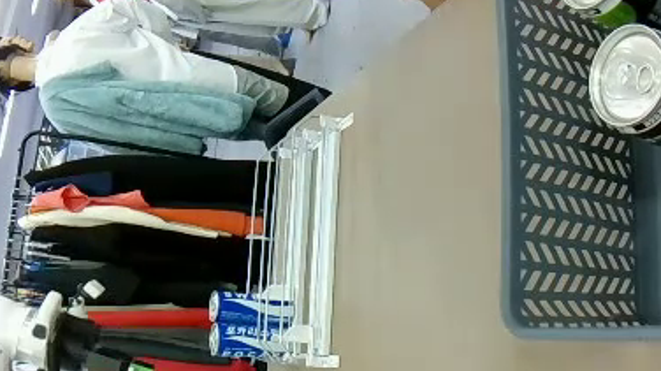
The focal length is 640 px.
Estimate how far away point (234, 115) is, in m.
2.21
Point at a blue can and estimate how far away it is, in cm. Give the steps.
Pixel: (229, 306)
Edge pixels: (209, 306), (293, 314)
Span in the image = √((293 - 209)² + (314 - 306)²) = 84 px
Actual span ≈ 14.0 cm
Distance = focal length · actual span / span in the image = 640 · 14.0 / 84 = 106.7 cm
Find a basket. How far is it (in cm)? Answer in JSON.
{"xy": [631, 240], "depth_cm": 43.1}
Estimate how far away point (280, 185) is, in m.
1.21
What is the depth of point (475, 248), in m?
0.62
